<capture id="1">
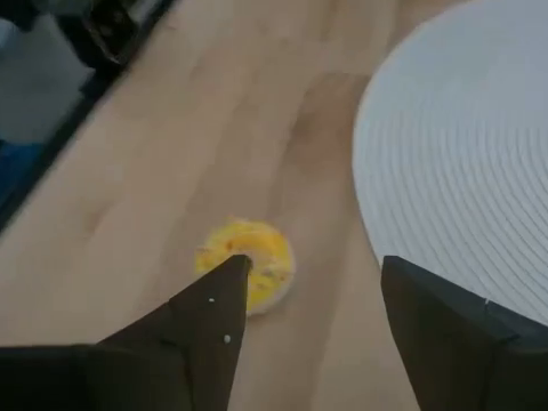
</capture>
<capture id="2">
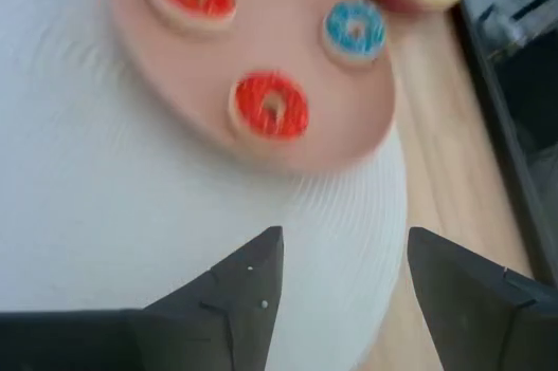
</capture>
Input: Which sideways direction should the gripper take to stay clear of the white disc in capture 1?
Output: Left.
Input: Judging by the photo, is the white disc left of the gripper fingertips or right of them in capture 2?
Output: Left.
